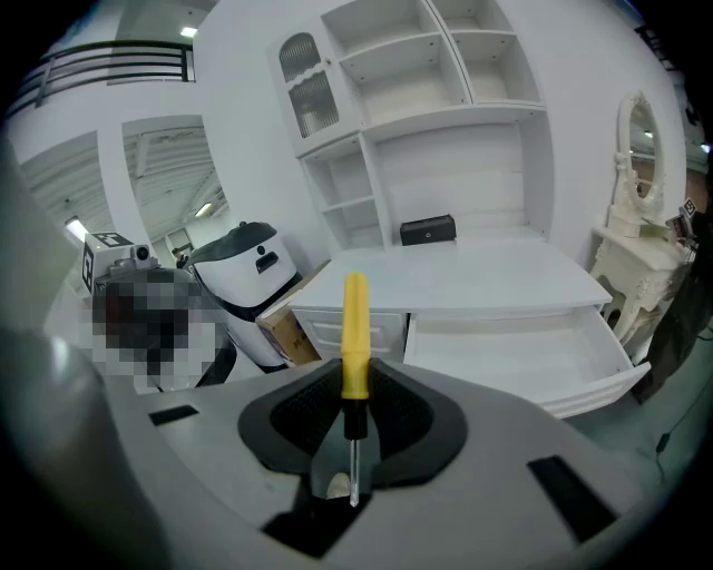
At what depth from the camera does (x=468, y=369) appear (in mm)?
334

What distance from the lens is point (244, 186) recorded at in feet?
3.569

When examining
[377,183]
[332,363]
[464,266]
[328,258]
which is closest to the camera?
[332,363]

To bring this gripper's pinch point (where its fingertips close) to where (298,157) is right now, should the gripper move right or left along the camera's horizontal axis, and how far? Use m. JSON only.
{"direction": "left", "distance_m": 0.246}

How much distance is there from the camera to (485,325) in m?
0.411

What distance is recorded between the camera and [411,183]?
71.2 cm

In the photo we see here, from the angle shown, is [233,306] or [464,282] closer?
[464,282]

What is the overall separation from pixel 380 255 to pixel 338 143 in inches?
19.02

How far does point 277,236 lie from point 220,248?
368mm

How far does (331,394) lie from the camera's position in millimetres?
90

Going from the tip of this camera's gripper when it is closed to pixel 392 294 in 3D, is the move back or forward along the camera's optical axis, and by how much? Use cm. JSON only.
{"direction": "forward", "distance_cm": 35.6}

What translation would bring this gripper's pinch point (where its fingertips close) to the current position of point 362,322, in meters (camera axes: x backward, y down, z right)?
(-0.009, -0.025, 0.010)

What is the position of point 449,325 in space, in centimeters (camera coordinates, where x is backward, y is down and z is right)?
(-45.4, 12.8, 26.9)

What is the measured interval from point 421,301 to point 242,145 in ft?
5.131

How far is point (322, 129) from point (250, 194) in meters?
0.958

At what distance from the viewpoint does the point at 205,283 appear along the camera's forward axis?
29.43 inches

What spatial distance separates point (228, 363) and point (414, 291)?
0.802m

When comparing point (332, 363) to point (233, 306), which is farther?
point (233, 306)

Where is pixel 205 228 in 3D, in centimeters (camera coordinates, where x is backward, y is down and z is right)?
(-455.7, -188.2, -536.0)

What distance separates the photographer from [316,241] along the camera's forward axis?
111.7 cm

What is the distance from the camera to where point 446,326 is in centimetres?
45.6

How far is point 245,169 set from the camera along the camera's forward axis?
1002 millimetres

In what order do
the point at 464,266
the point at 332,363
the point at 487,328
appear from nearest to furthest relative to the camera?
the point at 332,363 < the point at 487,328 < the point at 464,266

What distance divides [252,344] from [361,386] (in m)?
1.025

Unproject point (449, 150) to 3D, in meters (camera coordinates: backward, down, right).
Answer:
(-0.576, -0.581, 0.402)

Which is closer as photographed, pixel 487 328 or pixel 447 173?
pixel 487 328

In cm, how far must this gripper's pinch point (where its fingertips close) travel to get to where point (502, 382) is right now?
40.7
